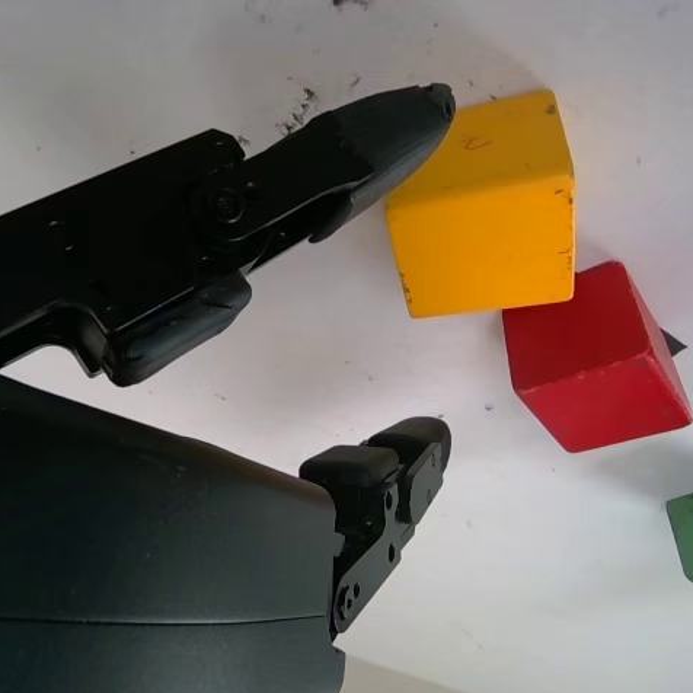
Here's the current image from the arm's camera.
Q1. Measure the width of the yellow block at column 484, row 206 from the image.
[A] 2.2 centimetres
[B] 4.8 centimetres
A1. [B] 4.8 centimetres

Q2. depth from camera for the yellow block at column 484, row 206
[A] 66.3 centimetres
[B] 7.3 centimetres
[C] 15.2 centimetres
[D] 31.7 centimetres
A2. [C] 15.2 centimetres

